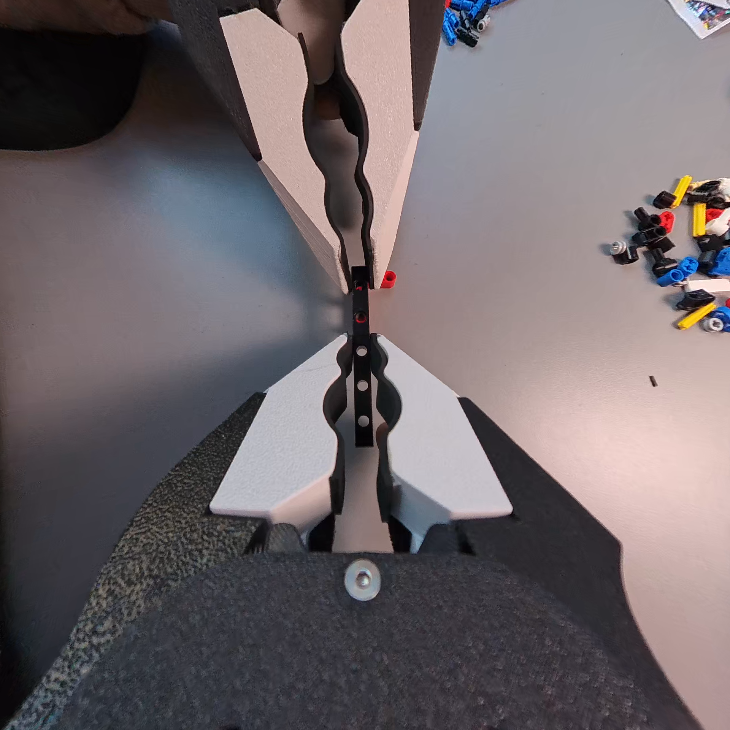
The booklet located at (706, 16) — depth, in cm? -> 21.5 centimeters.
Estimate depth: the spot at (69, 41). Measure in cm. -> 18.8 centimeters.
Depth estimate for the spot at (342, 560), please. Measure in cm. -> 5.2 centimeters.
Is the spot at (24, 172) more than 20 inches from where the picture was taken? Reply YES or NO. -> NO.
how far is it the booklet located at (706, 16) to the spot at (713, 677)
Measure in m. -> 0.405 meters.
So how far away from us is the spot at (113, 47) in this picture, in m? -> 0.195 meters.
